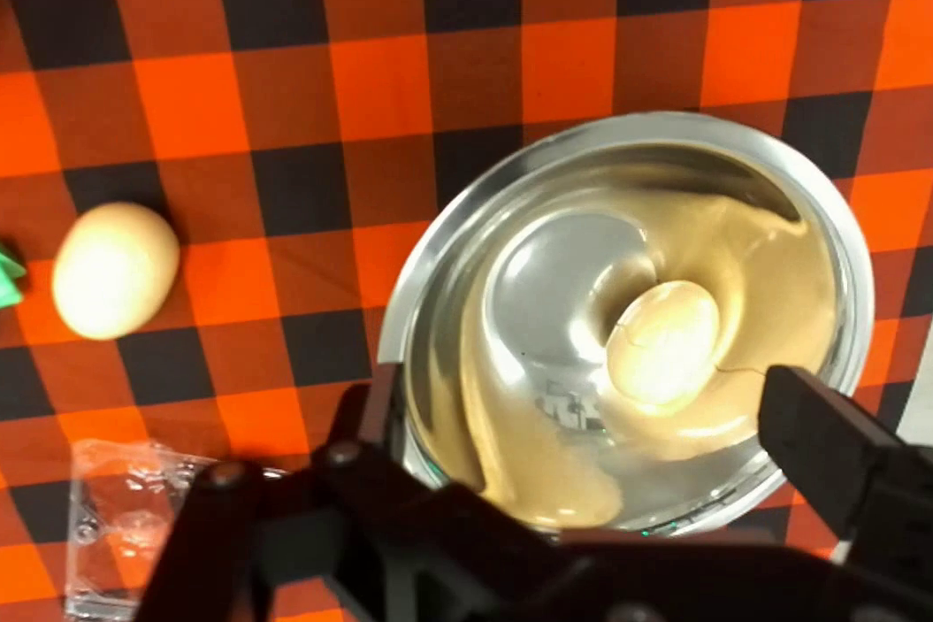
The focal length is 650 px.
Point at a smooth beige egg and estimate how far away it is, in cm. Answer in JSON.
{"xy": [117, 257], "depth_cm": 26.4}
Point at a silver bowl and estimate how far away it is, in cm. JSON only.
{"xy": [647, 151], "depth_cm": 22.8}
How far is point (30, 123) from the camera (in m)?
0.270
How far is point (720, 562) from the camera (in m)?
0.093
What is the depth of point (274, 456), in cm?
35.2
